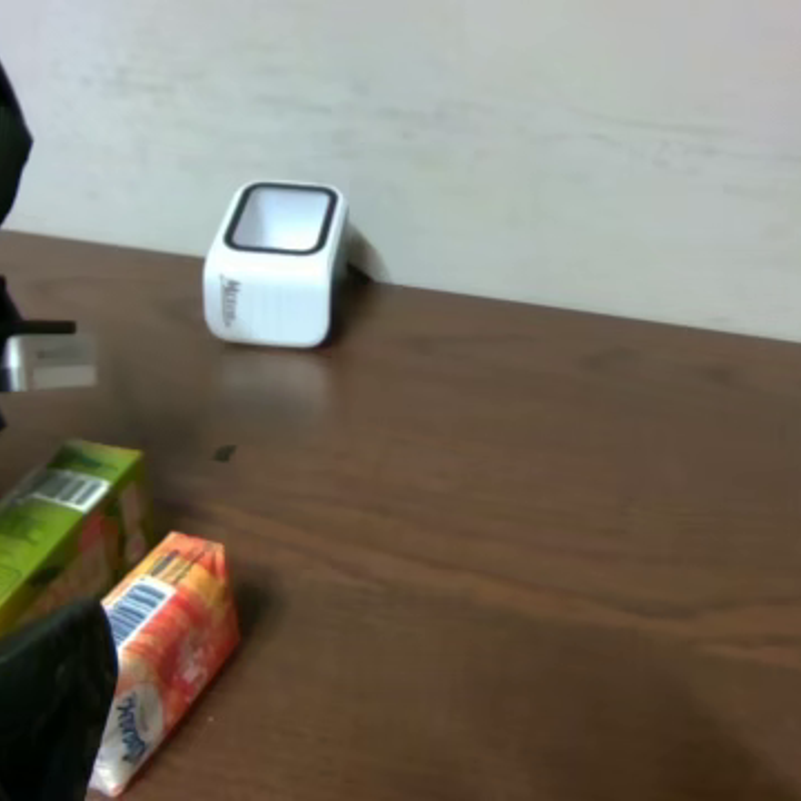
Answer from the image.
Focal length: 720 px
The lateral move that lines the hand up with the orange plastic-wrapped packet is 10.1 cm to the left.
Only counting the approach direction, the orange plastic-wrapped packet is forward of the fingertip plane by 11.8 cm.
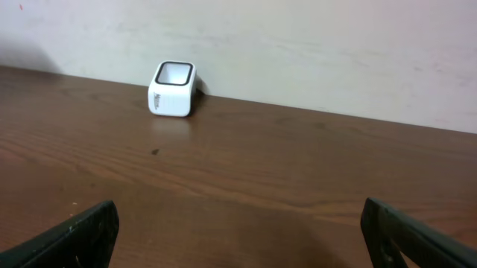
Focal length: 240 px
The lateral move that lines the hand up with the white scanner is 13.2 cm to the left.
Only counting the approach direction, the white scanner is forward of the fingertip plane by 40.0 cm.
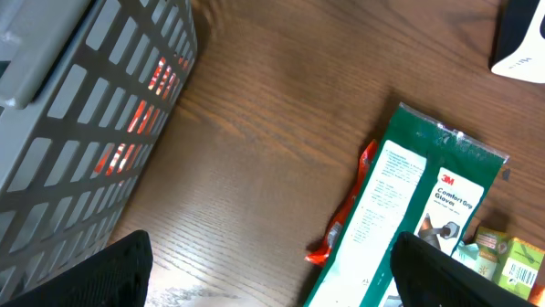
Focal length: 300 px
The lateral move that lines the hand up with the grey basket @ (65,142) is 10.1 cm to the left.
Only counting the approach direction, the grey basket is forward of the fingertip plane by 6.1 cm.
